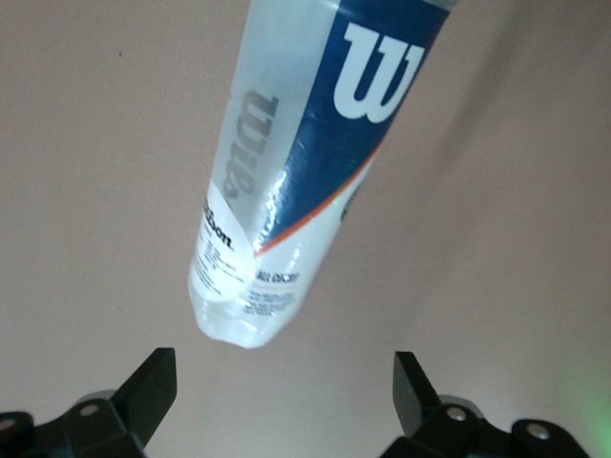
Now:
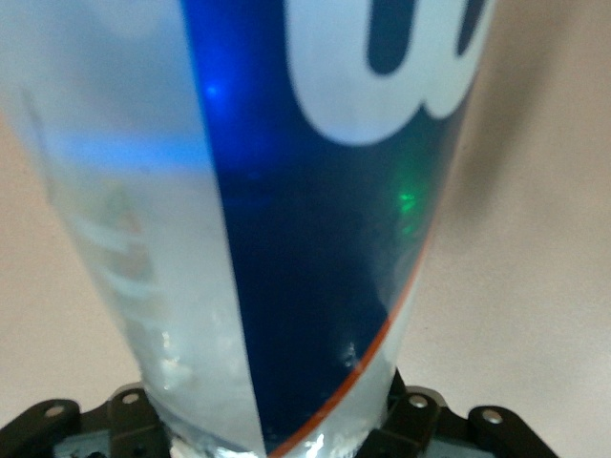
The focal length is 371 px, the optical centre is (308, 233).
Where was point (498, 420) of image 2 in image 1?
on the gripper
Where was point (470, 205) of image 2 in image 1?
[395, 196]
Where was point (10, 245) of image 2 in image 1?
[131, 124]
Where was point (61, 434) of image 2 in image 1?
on the gripper
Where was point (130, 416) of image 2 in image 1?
on the gripper
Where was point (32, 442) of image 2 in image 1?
on the gripper
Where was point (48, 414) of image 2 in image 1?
on the gripper
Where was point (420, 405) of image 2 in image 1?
on the gripper
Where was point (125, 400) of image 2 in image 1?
on the gripper
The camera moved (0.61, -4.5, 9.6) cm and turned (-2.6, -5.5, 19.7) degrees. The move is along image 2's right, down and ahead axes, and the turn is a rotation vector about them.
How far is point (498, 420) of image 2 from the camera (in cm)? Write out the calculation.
Same point in image 1: it moves with the camera, so can't triangulate
Depth by eye ≈ 9.8 cm
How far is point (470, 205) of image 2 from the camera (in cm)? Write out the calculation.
Same point in image 1: (395, 196)
Lens distortion: small
Without the rotation = (395, 196) rotated by (2.6, 5.5, -19.7) degrees = (412, 144)
Disparity in y = 144 − 205 = -61 px
Pixels from centre = 144 − 233 = -89 px
Depth = (focal length × move down − pixels from centre × move ahead) / disparity = (371 × (-4.5) − (-89) × 9.6) / (-61) = (-1669.5 − (-854.4)) / (-61) = -815.1 / (-61) = 13.4 cm
